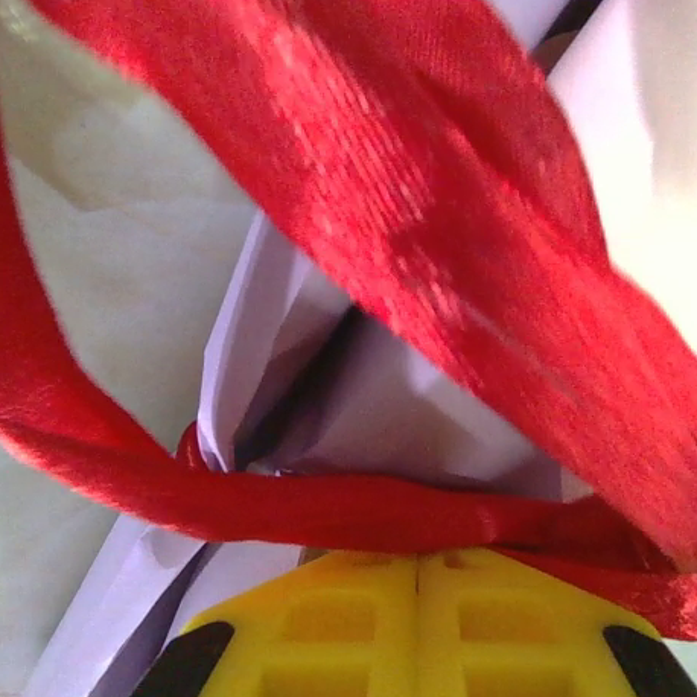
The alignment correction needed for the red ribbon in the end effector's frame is 0.2 in to the left and 2.6 in up.
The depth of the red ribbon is 2.4 in.
